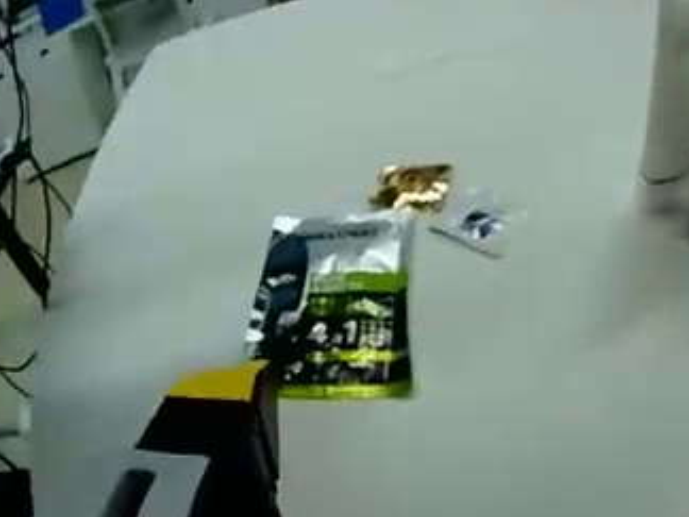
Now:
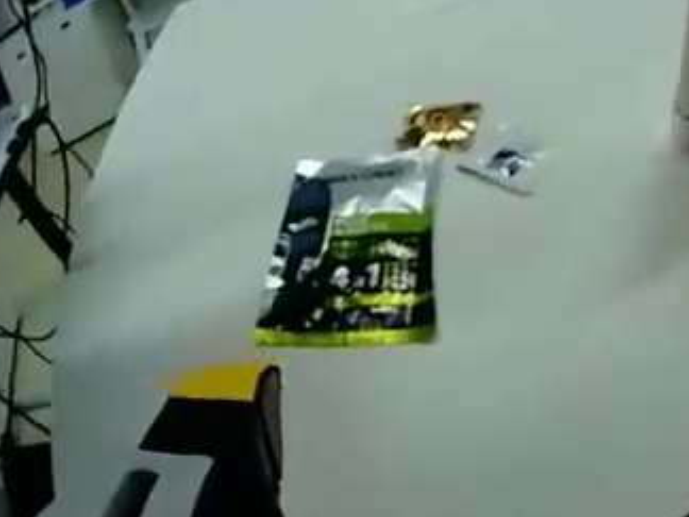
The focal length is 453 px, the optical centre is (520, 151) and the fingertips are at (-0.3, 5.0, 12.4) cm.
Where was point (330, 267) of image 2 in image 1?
[309, 323]
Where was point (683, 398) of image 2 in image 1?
[656, 446]
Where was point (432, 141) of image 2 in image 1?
[406, 202]
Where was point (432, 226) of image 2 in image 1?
[407, 286]
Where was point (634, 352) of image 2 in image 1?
[607, 404]
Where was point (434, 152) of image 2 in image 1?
[408, 213]
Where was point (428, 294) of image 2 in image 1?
[404, 351]
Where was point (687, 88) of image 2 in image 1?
[652, 153]
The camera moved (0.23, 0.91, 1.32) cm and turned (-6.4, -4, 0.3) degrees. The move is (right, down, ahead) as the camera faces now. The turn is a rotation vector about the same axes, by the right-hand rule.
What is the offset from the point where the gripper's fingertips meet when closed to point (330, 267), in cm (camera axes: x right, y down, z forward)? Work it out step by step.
In image 1: (309, 323)
Lens distortion: too large to triangulate
Depth ≈ 26.6 cm
Right of the camera ≈ -12.2 cm
Down from the camera ≈ 7.4 cm
From the fingertips = (right, down, depth) − fingertips = (-12.2, 7.4, 26.6) − (-0.3, 5.0, 12.4) = (-11.9, 2.4, 14.2) cm
Between the fingers? no
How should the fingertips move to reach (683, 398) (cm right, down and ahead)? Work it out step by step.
In image 1: (656, 446)
Lens distortion: too large to triangulate
Depth ≈ 19.5 cm
Right of the camera ≈ 8.3 cm
Down from the camera ≈ 12.6 cm
From the fingertips = (right, down, depth) − fingertips = (8.3, 12.6, 19.5) − (-0.3, 5.0, 12.4) = (8.6, 7.6, 7.1) cm
Between the fingers? no
